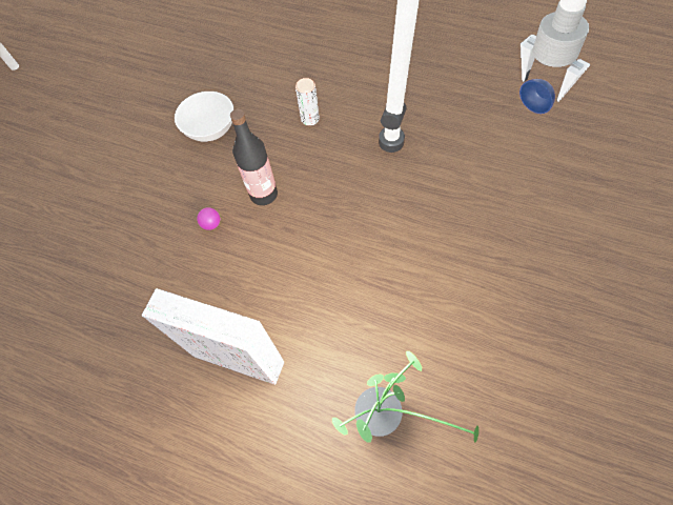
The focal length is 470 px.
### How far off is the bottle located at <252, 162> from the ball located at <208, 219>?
about 200 mm

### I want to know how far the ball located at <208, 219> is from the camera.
about 1186 mm

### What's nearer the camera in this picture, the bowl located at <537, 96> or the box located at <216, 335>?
the box

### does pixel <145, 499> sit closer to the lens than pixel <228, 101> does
yes

